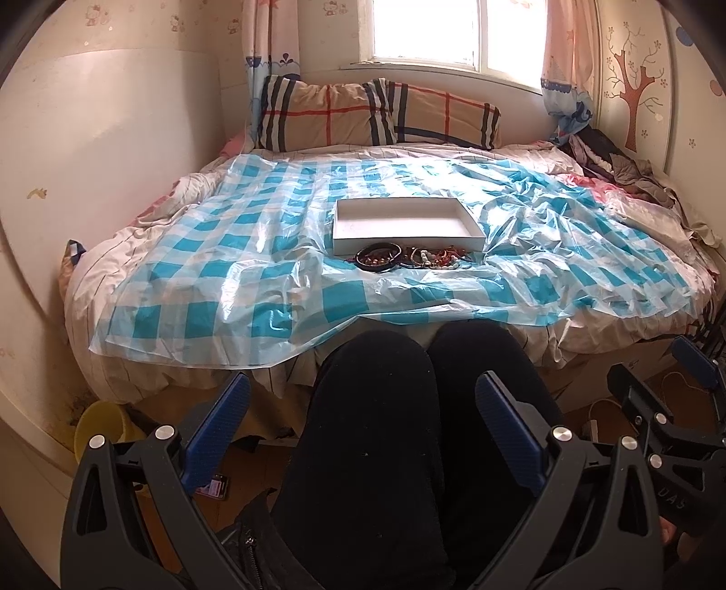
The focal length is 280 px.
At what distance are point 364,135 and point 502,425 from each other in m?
1.300

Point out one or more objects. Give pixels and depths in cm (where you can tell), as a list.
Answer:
- yellow bin [97, 429]
- white shallow box [403, 223]: 60.3 cm
- blue-checked plastic sheet [218, 272]: 42.8 cm
- dark bangle [379, 256]

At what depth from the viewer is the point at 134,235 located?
546mm

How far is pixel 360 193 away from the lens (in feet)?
2.462

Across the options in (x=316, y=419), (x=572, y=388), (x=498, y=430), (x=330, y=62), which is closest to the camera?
(x=498, y=430)

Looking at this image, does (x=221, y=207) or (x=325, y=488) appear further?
(x=221, y=207)

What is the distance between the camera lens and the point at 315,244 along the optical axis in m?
0.520

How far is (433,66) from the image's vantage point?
105.7cm

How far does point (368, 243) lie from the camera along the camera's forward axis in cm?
49.6

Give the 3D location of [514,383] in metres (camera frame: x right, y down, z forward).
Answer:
(0.163, 0.093, 0.254)

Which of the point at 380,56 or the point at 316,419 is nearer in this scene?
the point at 316,419

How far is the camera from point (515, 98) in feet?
3.614

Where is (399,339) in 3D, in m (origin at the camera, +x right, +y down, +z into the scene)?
(0.042, 0.049, 0.309)

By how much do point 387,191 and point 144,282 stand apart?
0.651m

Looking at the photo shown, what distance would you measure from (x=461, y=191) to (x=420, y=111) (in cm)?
69.5

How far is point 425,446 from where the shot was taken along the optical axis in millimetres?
211

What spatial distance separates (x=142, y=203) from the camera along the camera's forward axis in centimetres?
70.5

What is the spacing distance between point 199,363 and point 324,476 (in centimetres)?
24.8
